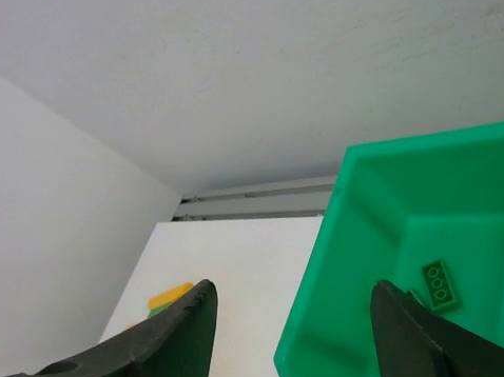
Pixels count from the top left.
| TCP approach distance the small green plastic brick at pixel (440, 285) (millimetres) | 59 |
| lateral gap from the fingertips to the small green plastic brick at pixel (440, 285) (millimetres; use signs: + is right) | 89 |
